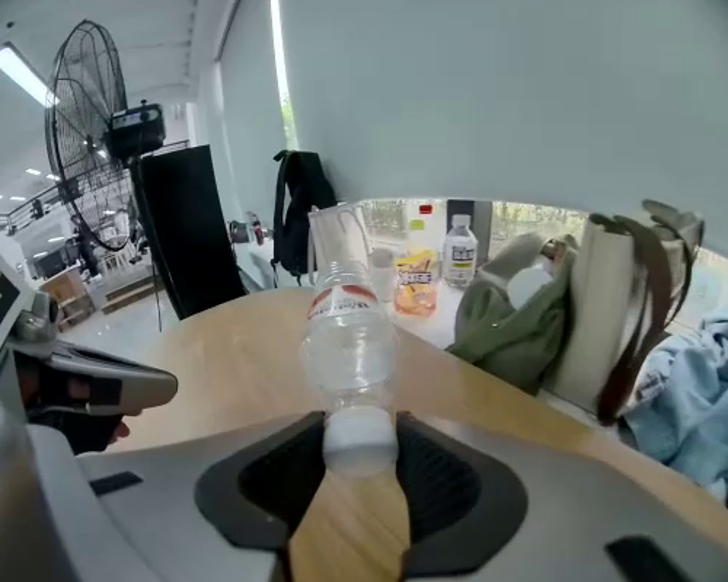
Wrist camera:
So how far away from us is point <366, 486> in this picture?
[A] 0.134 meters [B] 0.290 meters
[A]
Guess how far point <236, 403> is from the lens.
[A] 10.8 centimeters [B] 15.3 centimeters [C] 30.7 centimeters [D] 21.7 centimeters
[D]
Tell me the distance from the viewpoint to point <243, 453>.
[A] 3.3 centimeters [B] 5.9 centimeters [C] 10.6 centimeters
[B]
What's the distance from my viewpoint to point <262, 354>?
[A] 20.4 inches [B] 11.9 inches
[B]
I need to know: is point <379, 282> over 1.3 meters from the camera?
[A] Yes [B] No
[B]
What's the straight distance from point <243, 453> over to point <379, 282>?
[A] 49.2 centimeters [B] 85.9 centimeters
[A]
